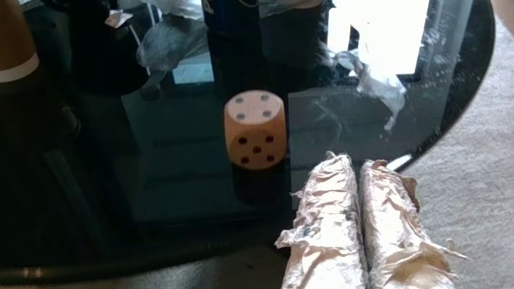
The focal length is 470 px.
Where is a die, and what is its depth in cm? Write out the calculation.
Position in the image: (253, 110)
Opposite edges: (251, 90), (258, 169)
Size in pixels = sqrt((258 - 251)^2 + (169 - 90)^2) = 79 px
Physical size ≈ 6.7 cm
Distance from the camera = focal length * physical size / size in pixels = 470 * 6.7 / 79 = 39.9 cm
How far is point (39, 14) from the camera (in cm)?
57.8
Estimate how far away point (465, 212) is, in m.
0.950
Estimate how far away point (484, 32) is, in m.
0.569
